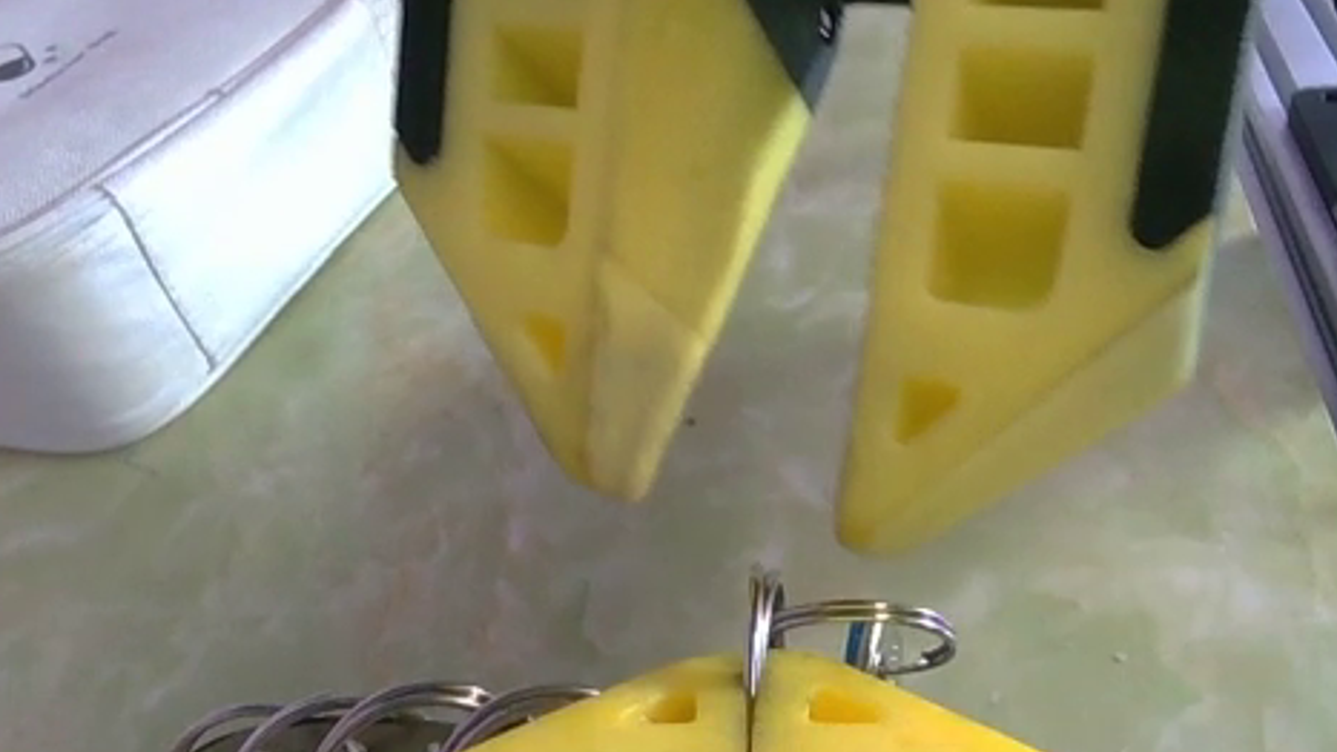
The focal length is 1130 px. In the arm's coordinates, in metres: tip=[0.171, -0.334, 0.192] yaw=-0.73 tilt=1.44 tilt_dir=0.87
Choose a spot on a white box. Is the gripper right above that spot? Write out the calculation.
White box: at (90, 173)
Where the gripper would land: below the picture
Error right in the picture: about -0.248 m
Error up in the picture: about 0.269 m
Picture right, in the arm's axes = (cos(yaw), sin(yaw)) = (cos(-0.73), sin(-0.73)) = (0.745, -0.667)
Picture up, in the arm's axes = (-sin(yaw), cos(yaw)) = (0.667, 0.745)
Move = error right * picture right + error up * picture up = -0.248 * (0.745, -0.667) + 0.269 * (0.667, 0.745) = (-0.005, 0.366) m
Target = tip + move = (0.171, -0.334) + (-0.005, 0.366) = (0.166, 0.032) m
Length of the move = sqrt((-0.005)^2 + 0.366^2) = 0.366 m
Lined up (within 0.02 m)? 0.366 >= 0.02, so no
